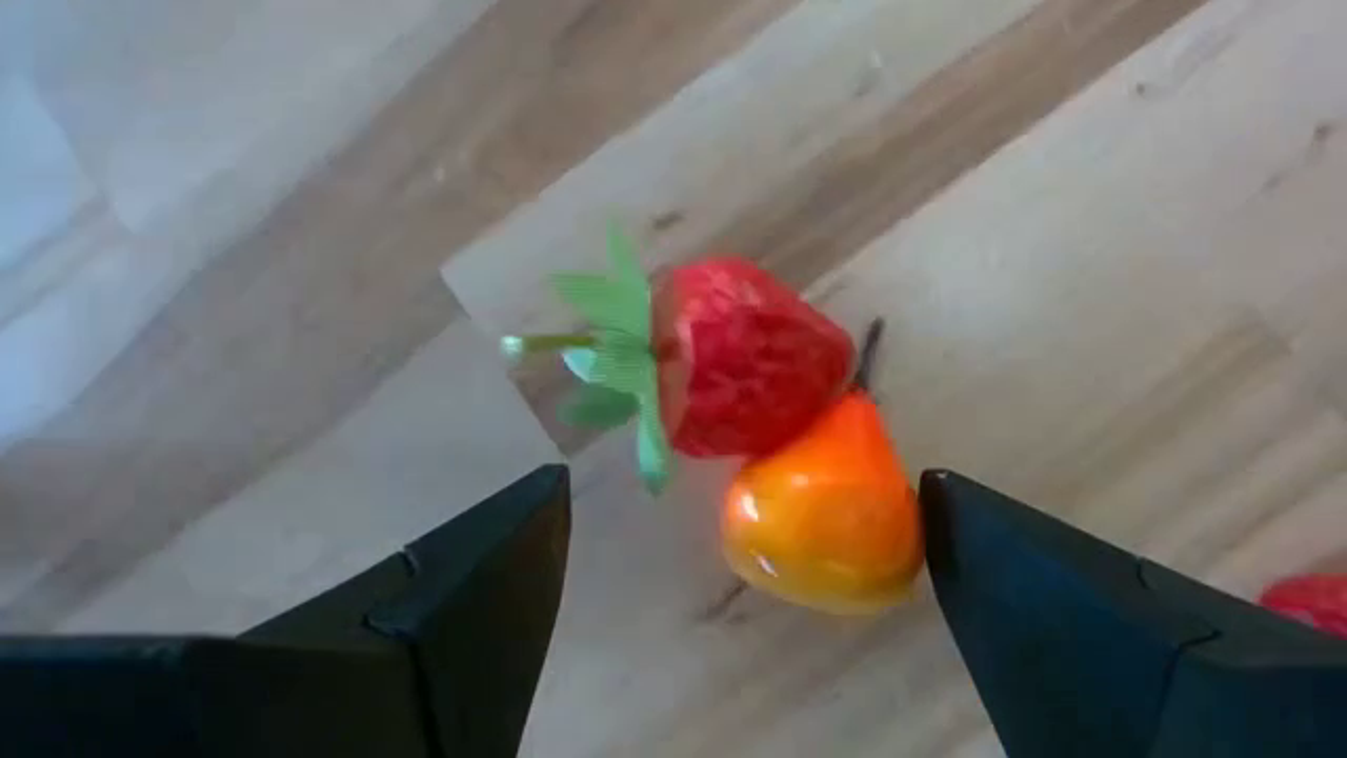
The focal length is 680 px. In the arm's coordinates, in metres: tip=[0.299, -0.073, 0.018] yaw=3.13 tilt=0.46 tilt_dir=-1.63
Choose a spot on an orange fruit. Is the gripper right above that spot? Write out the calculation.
Orange fruit: pixel (821, 519)
Spot straight below the gripper: (741, 503)
Offset right in the picture ≈ 0.009 m
Offset up in the picture ≈ -0.001 m
Picture right, in the arm's axes = (cos(yaw), sin(yaw)) = (cos(3.13), sin(3.13)) = (-1.000, 0.012)
Picture up, in the arm's axes = (-sin(yaw), cos(yaw)) = (-0.012, -1.000)
Move = offset right × picture right + offset up × picture up = 0.009 × (-1.000, 0.012) + (-0.001) × (-0.012, -1.000) = (-0.009, 0.001) m
Target = tip + move = (0.299, -0.073) + (-0.009, 0.001) = (0.290, -0.072) m
Length of the move = √((-0.009)² + 0.001²) = 0.009 m
Lined up (within 0.02 m)? 0.009 < 0.02, so yes
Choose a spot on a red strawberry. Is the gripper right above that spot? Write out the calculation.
Red strawberry: pixel (754, 350)
Spot straight below the gripper: (741, 503)
Offset right in the picture ≈ 0.001 m
Offset up in the picture ≈ 0.022 m
Picture right, in the arm's axes = (cos(yaw), sin(yaw)) = (cos(3.13), sin(3.13)) = (-1.000, 0.012)
Picture up, in the arm's axes = (-sin(yaw), cos(yaw)) = (-0.012, -1.000)
Move = offset right × picture right + offset up × picture up = 0.001 × (-1.000, 0.012) + 0.022 × (-0.012, -1.000) = (-0.001, -0.022) m
Target = tip + move = (0.299, -0.073) + (-0.001, -0.022) = (0.298, -0.095) m
Length of the move = √((-0.001)² + (-0.022)²) = 0.022 m
Lined up (within 0.02 m)? 0.022 ≥ 0.02, so no
